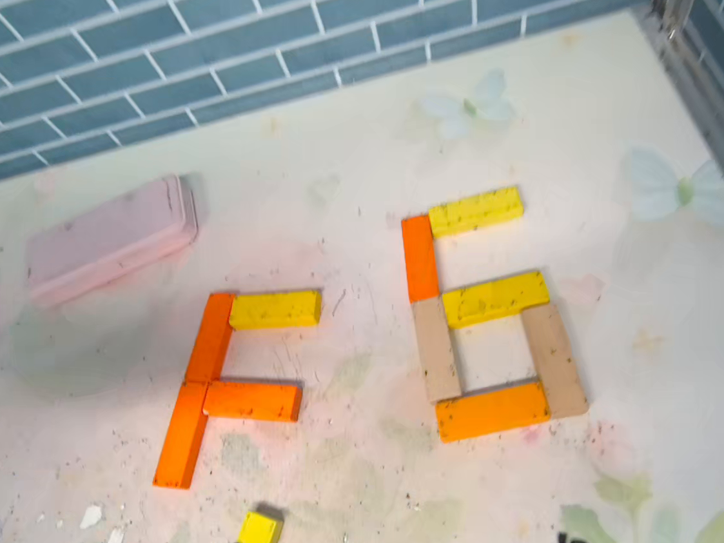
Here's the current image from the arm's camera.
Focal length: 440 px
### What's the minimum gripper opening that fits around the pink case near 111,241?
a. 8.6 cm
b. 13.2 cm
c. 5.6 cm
a

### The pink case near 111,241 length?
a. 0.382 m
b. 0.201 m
b

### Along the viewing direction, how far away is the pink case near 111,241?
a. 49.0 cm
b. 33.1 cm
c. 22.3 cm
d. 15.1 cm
a

